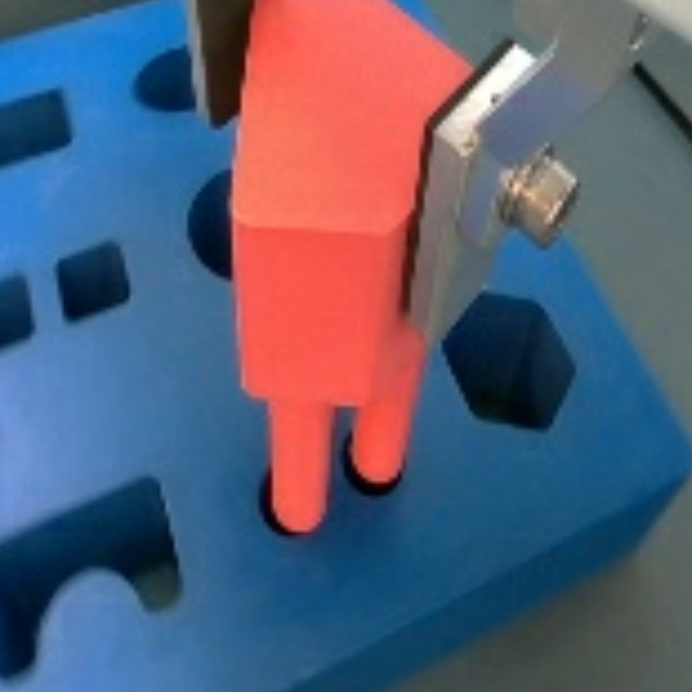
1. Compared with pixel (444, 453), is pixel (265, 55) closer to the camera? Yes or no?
yes
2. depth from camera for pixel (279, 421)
16.3 centimeters
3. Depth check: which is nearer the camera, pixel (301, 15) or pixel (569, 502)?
pixel (301, 15)
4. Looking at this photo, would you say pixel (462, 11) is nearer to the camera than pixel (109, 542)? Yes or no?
no
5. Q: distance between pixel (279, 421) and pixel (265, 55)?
6.2 centimeters
